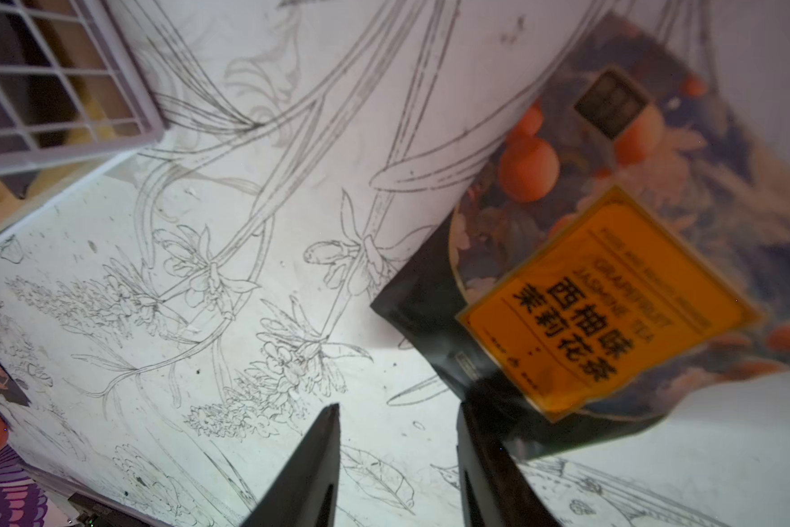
Which side of the fingers is the blurred orange-label tea bag at [605, 291] on, and how far over (centimeters)? Tell me briefly.
Around 4.4 centimetres to the right.
In the camera's picture, would you move the gripper up or down to point at the blurred orange-label tea bag at [605, 291]? Tell me briefly.
Looks like up.
